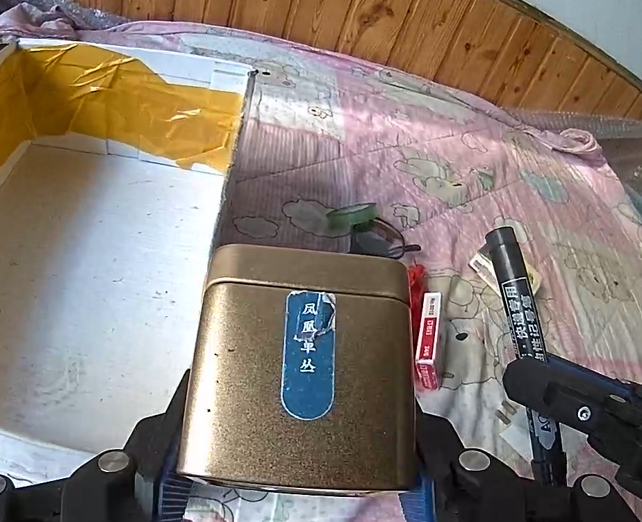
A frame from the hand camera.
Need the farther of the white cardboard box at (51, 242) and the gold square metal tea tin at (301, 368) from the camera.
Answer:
the white cardboard box
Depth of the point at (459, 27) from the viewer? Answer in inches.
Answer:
24.4 inches
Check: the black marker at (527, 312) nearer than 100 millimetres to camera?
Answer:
no
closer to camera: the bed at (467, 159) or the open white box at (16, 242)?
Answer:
the open white box
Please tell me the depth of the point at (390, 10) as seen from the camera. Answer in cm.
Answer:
59.9 centimetres
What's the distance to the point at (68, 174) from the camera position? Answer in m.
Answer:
0.342 metres
